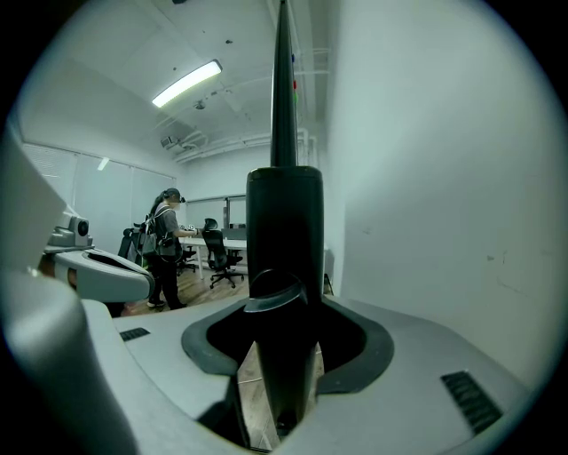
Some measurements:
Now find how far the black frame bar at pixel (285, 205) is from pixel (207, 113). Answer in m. 3.78
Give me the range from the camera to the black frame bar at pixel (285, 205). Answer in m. 0.07
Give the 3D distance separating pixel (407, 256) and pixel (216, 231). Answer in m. 2.29
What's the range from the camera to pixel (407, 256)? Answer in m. 0.39
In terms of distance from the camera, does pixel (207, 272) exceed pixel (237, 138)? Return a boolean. True
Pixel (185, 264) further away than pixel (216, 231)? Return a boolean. True
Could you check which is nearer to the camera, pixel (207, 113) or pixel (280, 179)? pixel (280, 179)
